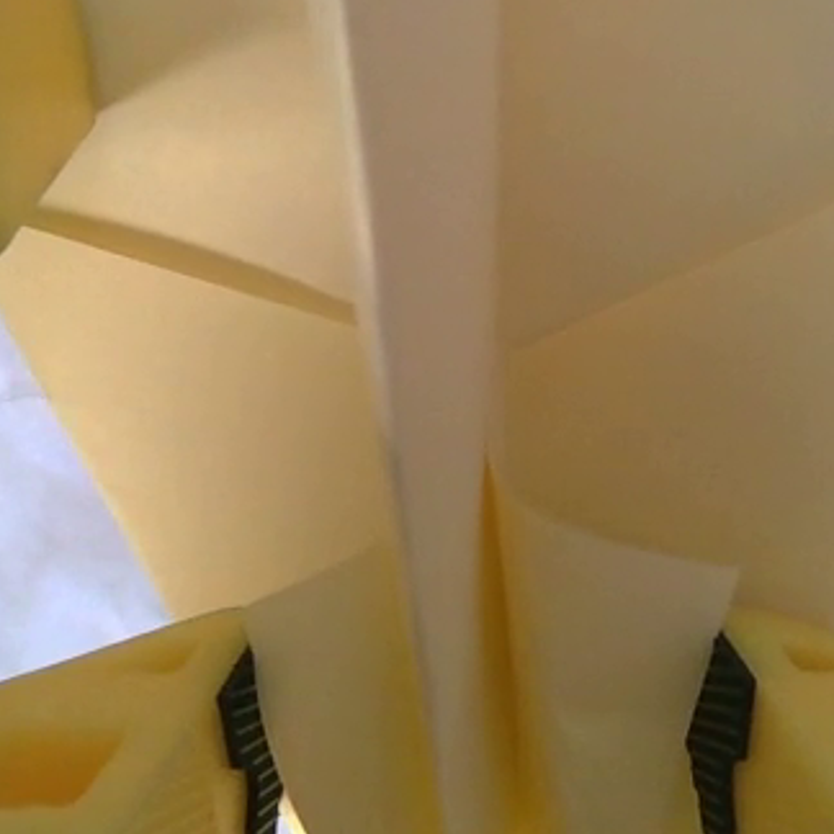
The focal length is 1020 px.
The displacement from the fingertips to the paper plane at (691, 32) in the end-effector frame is 0.7in right, 2.1in up and 0.7in forward.
